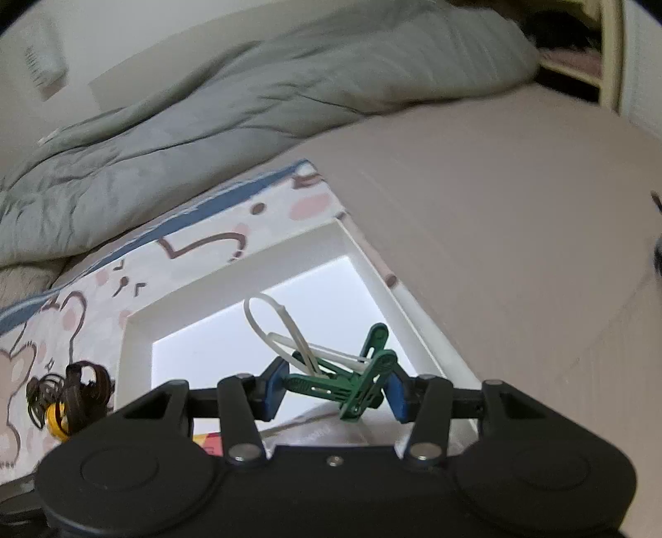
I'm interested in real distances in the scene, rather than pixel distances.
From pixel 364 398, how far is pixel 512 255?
270 millimetres

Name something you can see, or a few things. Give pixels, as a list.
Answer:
- white cable tie (281, 331)

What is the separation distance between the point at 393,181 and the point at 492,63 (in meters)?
0.571

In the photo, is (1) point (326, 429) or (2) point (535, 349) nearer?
(1) point (326, 429)

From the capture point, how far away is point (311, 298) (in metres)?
0.306

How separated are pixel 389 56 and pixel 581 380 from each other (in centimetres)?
74.8

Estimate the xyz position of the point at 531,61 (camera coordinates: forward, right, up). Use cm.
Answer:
(59.0, 58.1, 67.5)

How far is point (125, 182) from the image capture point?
525 mm

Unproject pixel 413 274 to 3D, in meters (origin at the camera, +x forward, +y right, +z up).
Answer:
(0.319, 0.081, 0.014)

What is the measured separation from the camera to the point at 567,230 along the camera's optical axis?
304 mm

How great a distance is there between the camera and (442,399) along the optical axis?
7.8 cm

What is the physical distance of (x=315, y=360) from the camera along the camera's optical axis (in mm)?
126

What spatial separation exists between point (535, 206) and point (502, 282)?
6.05 inches

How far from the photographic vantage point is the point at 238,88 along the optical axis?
0.561 meters

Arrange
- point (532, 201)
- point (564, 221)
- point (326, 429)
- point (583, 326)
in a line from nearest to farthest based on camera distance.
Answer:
point (326, 429), point (583, 326), point (564, 221), point (532, 201)

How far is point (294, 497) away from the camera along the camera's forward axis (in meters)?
0.044

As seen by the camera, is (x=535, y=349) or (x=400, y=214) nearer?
(x=535, y=349)

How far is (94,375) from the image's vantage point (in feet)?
0.810
